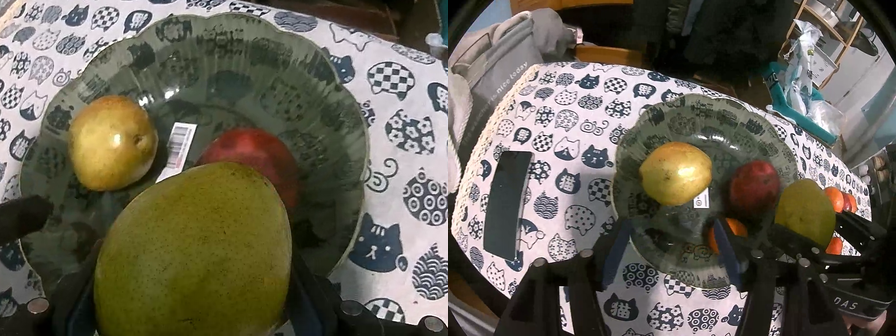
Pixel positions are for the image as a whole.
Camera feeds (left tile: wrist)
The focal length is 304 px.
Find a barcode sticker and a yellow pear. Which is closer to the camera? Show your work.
Barcode sticker: at (181, 143), depth: about 24.1 cm
Yellow pear: at (112, 143), depth: about 18.8 cm
Comparison: 18.8 < 24.1
Closer: yellow pear
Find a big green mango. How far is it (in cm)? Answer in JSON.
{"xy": [193, 276], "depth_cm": 7.0}
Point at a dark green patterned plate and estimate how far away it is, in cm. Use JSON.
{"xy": [232, 50], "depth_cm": 25.0}
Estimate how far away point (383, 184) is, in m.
0.169
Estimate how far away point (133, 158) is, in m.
0.196
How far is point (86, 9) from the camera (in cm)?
32.8
